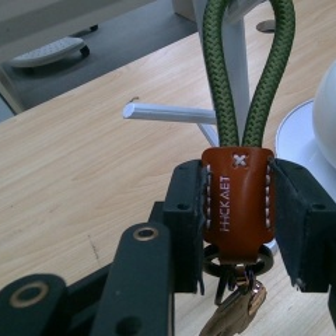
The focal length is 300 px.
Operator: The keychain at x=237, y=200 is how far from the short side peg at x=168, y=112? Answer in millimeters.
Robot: about 58 millimeters
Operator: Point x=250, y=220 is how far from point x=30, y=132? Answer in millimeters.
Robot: about 399 millimeters
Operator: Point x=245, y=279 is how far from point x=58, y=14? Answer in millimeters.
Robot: about 1547 millimeters
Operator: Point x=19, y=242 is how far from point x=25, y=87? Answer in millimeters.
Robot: about 1734 millimeters
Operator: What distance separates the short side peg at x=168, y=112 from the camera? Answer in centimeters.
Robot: about 13.0 centimeters
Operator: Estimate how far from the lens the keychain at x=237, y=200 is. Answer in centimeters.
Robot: about 8.7 centimeters
